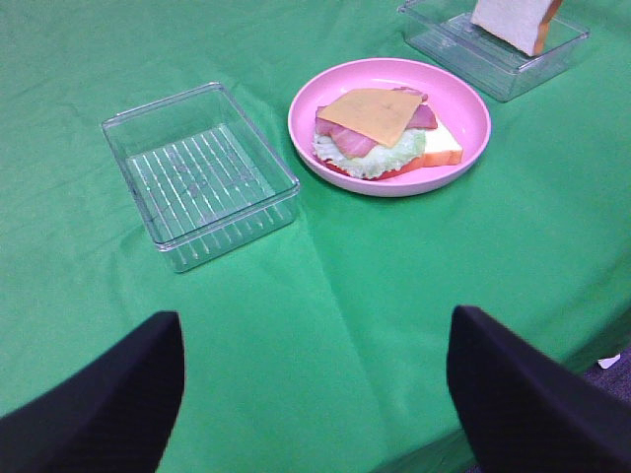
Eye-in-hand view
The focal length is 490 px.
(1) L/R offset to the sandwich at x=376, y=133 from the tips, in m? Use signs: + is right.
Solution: +0.067
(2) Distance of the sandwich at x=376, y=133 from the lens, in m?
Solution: 0.475
